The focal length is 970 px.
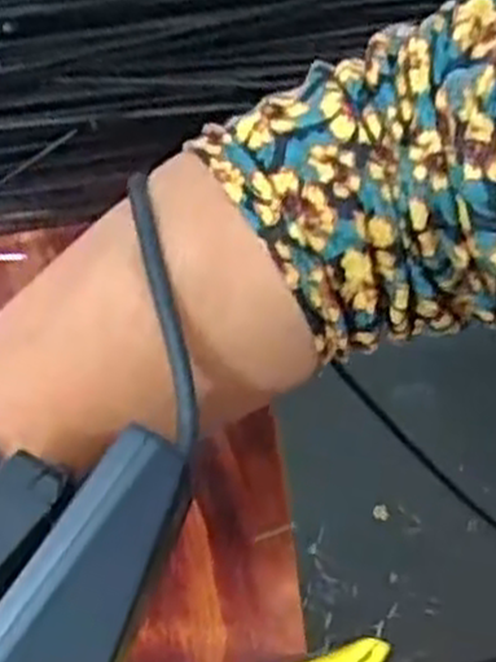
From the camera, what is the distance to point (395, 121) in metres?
0.26

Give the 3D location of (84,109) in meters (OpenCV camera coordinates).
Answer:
(-0.066, -0.089, 0.400)

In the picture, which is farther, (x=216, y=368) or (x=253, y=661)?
(x=253, y=661)

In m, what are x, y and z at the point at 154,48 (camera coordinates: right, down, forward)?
(-0.039, -0.114, 0.411)

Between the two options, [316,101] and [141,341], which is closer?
[141,341]

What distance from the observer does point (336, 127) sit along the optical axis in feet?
0.86

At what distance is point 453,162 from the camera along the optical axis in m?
0.26

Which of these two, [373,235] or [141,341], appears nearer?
[141,341]

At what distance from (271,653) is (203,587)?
0.03m

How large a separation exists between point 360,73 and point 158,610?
0.582ft

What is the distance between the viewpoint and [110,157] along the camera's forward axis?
0.41 m

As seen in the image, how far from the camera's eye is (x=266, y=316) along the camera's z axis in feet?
0.83

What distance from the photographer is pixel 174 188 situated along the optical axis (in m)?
0.26

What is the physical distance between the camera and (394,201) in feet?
0.85

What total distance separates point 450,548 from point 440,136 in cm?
87.7

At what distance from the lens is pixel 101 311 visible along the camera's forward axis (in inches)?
9.36

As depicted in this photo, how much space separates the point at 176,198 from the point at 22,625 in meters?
0.12

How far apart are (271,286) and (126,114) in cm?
17.9

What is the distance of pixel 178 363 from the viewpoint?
0.764ft

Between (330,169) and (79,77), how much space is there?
179mm

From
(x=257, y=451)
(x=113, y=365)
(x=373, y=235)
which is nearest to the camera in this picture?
(x=113, y=365)

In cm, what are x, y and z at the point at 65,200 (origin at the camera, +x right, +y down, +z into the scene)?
(-7.8, -5.5, 41.6)

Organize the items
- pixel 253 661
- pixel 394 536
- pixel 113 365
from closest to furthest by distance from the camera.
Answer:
pixel 113 365
pixel 253 661
pixel 394 536
